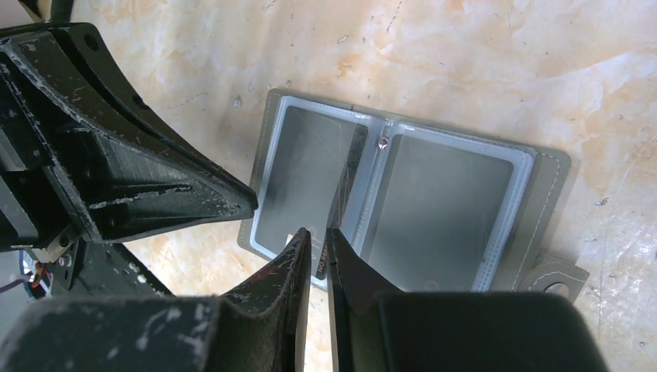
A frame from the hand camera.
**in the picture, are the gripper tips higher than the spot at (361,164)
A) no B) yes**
A

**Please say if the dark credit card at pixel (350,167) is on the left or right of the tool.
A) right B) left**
A

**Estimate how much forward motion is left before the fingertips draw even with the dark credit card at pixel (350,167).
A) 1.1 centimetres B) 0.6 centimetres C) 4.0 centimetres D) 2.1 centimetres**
C

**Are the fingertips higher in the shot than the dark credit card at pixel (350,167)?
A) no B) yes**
A

